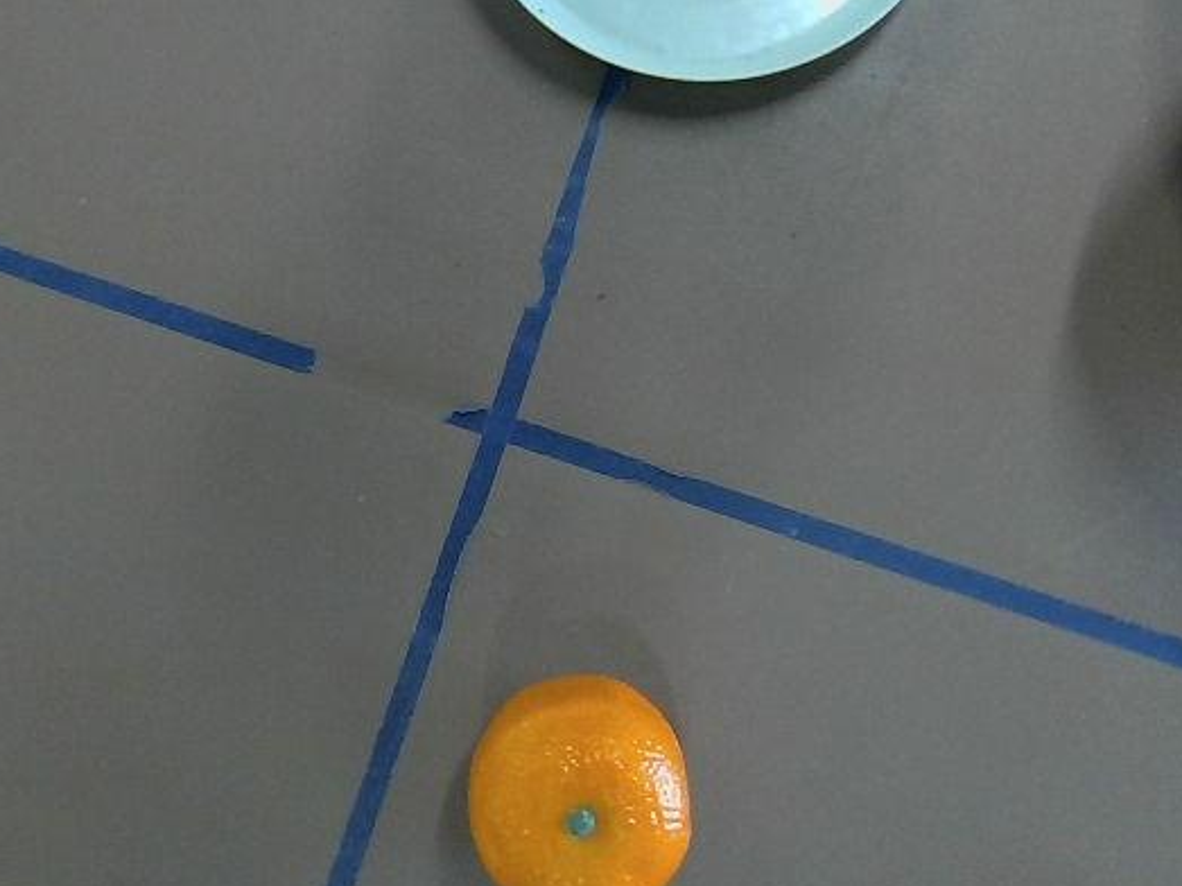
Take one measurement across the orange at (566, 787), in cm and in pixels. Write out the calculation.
True size ≈ 6.8 cm
Endpoints: (468, 787), (685, 787)
Apparent size = 685 − 468 = 217 px
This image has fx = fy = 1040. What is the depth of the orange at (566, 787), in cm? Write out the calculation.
Distance from the camera = focal length × true size / apparent size = 1040 × 6.8 / 217 = 32.6 cm
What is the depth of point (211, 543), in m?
0.38
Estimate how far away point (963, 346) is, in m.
0.38
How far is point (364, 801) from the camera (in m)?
0.37
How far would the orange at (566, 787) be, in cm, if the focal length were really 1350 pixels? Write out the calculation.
Distance from the camera = focal length × true size / apparent size = 1350 × 6.8 / 217 = 42.3 cm
